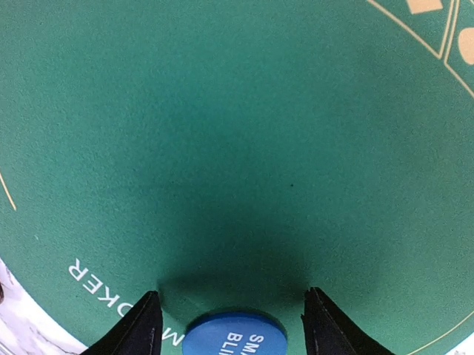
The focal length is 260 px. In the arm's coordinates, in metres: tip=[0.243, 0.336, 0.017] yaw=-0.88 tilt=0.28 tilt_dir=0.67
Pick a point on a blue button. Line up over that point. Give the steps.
Blue button: pixel (226, 333)
Spot straight below the gripper: (233, 300)
Error right in the image ≈ -0.003 m
Error up in the image ≈ -0.017 m
Image right, in the arm's axes = (cos(yaw), sin(yaw)) = (cos(-0.88), sin(-0.88)) = (0.637, -0.771)
Image up, in the arm's axes = (-sin(yaw), cos(yaw)) = (0.771, 0.637)
Move = error right × image right + error up × image up = -0.003 × (0.637, -0.771) + (-0.017) × (0.771, 0.637) = (-0.015, -0.009) m
Goal = tip + move = (0.243, 0.336) + (-0.015, -0.009) = (0.228, 0.327) m
Distance to move = √((-0.015)² + (-0.009)²) = 0.017 m
Lined up before moving (within 0.02 m)? 0.017 < 0.02, so yes
